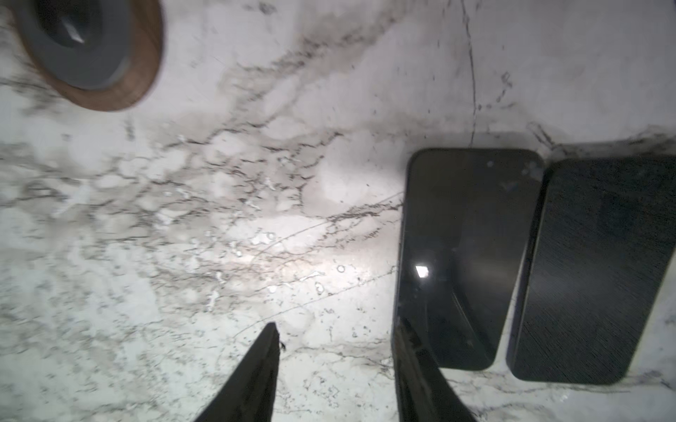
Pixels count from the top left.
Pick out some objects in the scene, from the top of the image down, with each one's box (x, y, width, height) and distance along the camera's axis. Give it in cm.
- brown and gray round object: [10, 0, 153, 111]; 13.4 cm
- black smartphone: [395, 149, 148, 221]; 13.8 cm

